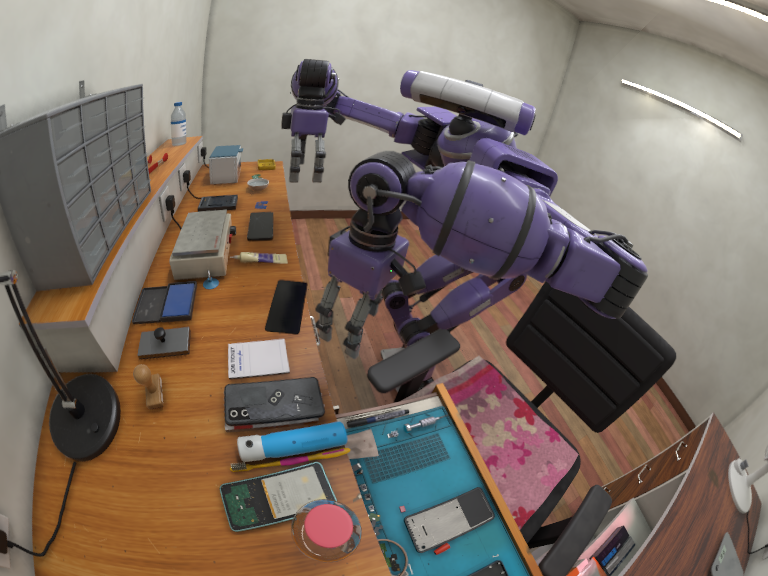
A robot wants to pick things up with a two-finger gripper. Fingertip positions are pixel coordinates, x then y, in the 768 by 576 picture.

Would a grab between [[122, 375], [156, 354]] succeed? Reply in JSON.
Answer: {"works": false, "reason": "misses"}

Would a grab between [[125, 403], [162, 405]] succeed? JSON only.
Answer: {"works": false, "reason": "misses"}

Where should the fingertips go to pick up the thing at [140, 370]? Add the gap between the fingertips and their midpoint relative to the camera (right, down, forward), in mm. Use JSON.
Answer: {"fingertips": [[129, 381], [165, 382]], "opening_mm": 71, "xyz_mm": [-377, 149, 357]}

